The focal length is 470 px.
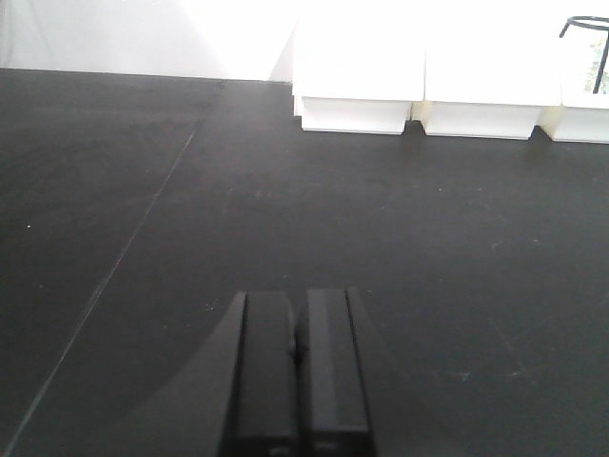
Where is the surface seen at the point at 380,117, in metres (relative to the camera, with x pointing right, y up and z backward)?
(0.104, 0.111, -0.585)

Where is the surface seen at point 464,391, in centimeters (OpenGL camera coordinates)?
(9.9, -10.9, -27.9)

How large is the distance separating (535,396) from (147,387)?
22.6 cm

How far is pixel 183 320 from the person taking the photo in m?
0.317

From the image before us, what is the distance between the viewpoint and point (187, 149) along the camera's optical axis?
0.547 m

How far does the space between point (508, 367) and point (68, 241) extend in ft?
1.116

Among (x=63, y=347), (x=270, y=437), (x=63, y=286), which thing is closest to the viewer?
(x=270, y=437)

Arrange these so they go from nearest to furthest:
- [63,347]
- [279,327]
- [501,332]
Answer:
[279,327] → [63,347] → [501,332]

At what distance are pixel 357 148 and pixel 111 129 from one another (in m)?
0.306

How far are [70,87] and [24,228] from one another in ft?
1.276

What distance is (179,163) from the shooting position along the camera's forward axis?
51.5 cm

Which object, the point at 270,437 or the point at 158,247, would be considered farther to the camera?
the point at 158,247

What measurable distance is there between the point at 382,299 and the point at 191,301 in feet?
0.448

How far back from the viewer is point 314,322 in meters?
0.096

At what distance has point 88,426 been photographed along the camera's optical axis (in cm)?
25.1

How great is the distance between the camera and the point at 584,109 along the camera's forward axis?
0.549 meters

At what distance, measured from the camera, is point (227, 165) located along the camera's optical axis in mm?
513

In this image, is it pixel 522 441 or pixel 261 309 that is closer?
pixel 261 309

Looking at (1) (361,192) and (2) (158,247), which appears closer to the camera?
(2) (158,247)

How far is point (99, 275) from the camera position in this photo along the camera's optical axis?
0.353 m

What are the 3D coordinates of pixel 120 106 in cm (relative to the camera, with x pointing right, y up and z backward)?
(-24.7, 14.1, -65.9)

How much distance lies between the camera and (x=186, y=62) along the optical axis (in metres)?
0.778
